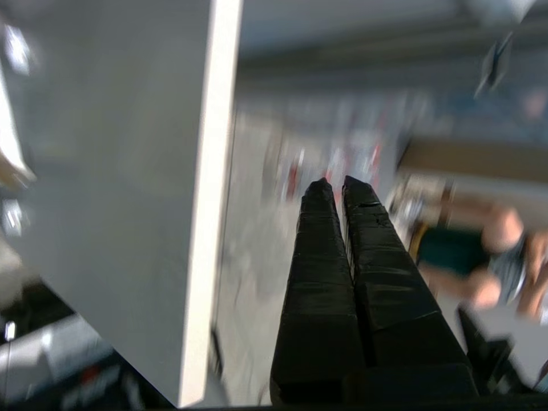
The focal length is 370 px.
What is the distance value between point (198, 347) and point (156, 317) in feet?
0.11

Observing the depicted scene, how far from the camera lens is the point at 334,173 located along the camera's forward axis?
1.24 metres

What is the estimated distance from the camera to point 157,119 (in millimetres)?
224

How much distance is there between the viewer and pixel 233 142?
115.1 centimetres

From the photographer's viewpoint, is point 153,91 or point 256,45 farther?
point 256,45

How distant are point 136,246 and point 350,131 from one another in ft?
3.58

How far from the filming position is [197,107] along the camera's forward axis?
195 millimetres

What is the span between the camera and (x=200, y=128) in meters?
0.20

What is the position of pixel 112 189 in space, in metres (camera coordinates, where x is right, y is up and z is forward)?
(-0.112, 0.011, 0.268)

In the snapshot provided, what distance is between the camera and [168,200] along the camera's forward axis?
21.9 cm

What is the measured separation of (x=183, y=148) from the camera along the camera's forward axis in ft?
0.68

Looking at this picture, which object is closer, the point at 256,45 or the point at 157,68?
the point at 157,68

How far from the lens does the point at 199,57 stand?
0.19 m

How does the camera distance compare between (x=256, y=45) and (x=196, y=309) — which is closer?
(x=196, y=309)

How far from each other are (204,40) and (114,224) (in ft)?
0.48

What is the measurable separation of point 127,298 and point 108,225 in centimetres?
5.4

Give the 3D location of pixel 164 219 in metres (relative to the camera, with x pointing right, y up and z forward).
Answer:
(-0.064, -0.008, 0.223)
